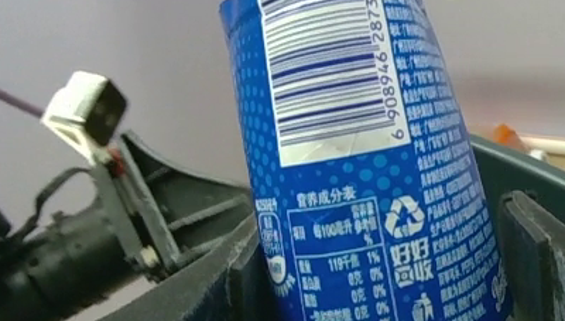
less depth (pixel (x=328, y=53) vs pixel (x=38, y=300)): Pixel (x=328, y=53).
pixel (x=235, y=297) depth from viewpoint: 96 mm.
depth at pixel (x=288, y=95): 108 mm.
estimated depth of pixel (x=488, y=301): 107 mm.
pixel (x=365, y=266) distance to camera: 102 mm.
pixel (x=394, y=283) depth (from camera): 101 mm.
